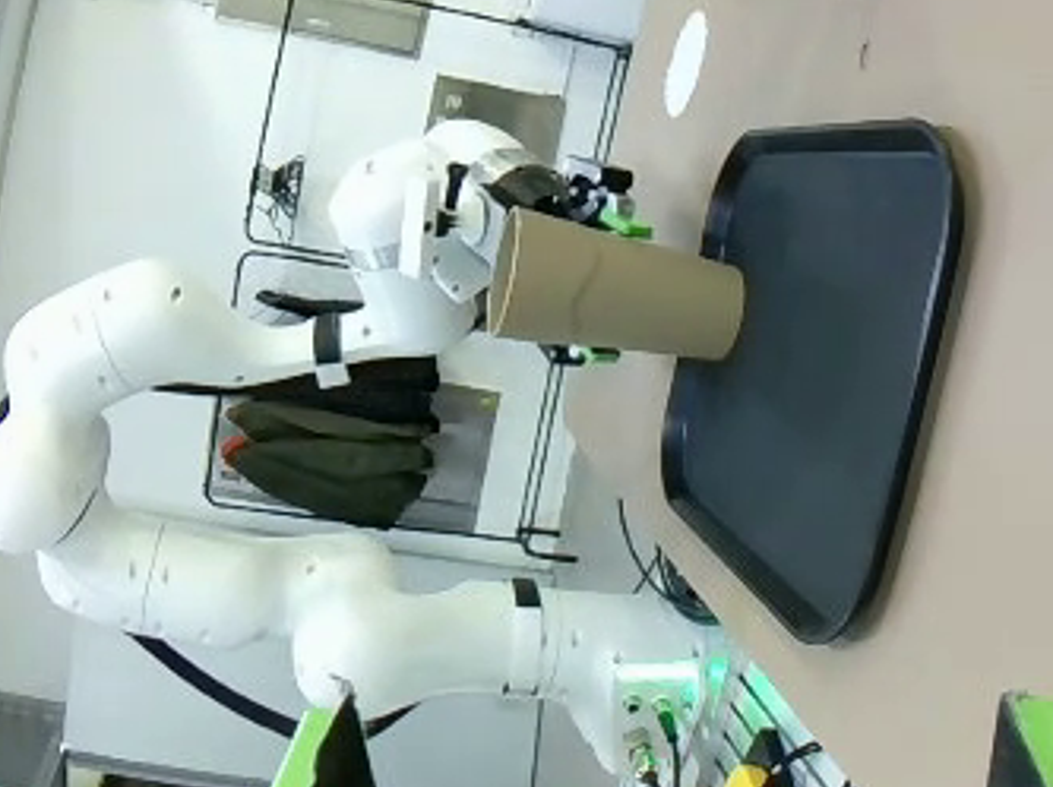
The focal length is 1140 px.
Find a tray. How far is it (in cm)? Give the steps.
Position in the image: (792, 434)
Edge pixels: (757, 595), (855, 128)
Size in the image = √((855 − 757)² + (595 − 128)²) = 477 px
True size ≈ 26.5 cm
Depth = focal length × true size / size in the image = 1140 × 26.5 / 477 = 63.3 cm
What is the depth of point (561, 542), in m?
4.708
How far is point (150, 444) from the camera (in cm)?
431.2
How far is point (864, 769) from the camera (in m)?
0.505
